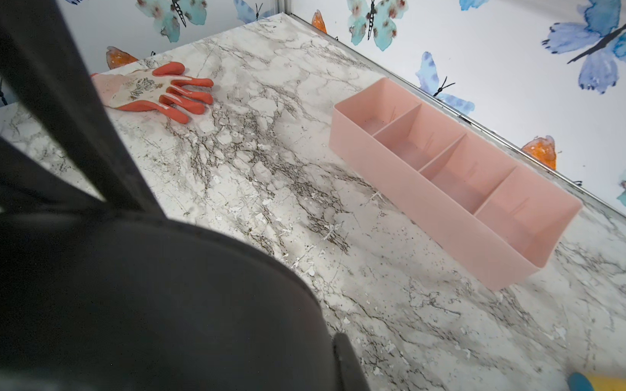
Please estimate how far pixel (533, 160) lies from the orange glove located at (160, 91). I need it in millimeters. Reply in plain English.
roughly 641 mm
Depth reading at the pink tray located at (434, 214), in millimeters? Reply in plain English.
Depth: 308 mm.
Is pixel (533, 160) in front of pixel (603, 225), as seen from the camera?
no
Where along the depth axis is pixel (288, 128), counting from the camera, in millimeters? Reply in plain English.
About 432 mm from the camera.
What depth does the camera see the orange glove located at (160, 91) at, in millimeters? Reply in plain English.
Approximately 427 mm.
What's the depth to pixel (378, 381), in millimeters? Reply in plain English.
About 242 mm.
